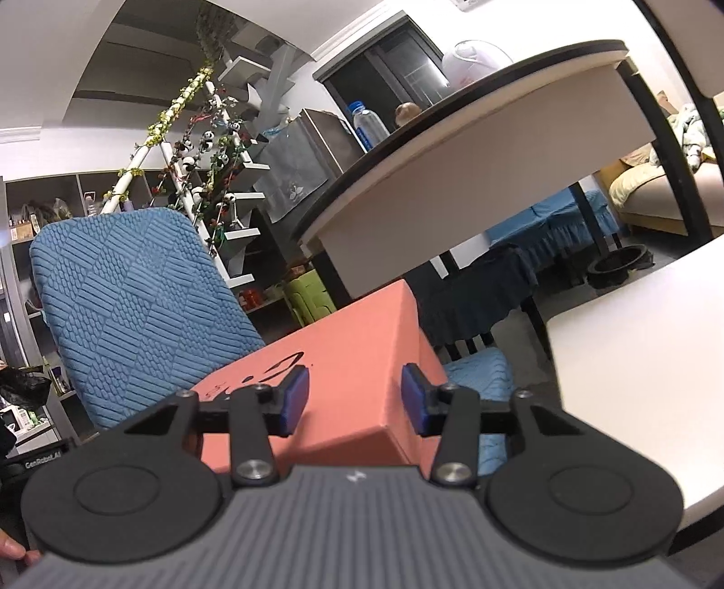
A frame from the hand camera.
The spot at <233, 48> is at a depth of 1884 mm.
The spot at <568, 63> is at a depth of 335 mm.
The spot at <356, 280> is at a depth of 656 mm.
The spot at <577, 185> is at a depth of 1219 mm.
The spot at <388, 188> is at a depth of 559 mm.
